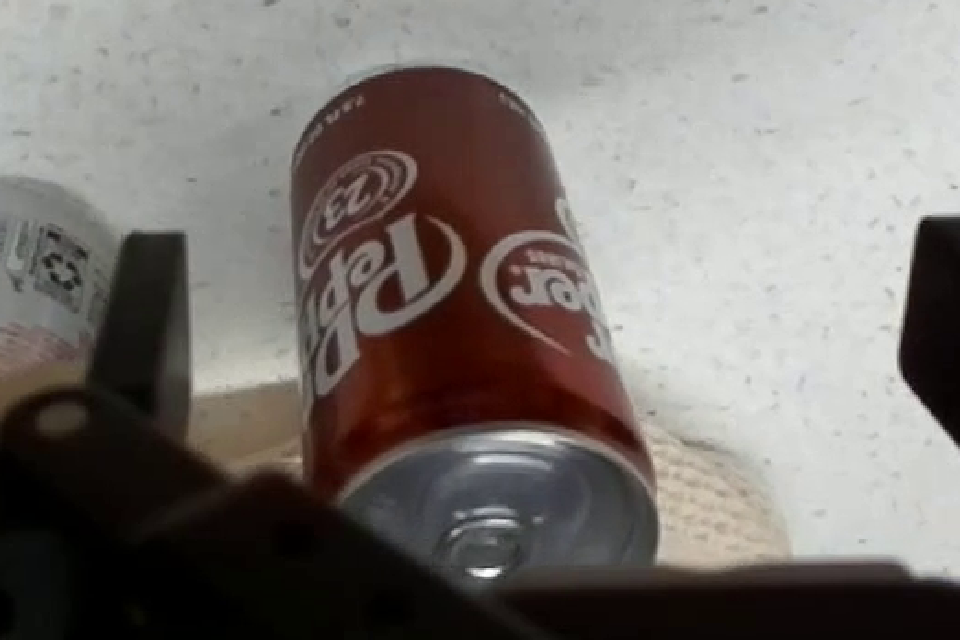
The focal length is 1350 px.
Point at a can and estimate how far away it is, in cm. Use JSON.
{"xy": [477, 457], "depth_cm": 20.1}
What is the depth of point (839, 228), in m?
0.308
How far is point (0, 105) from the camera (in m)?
0.276
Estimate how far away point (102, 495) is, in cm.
10.5
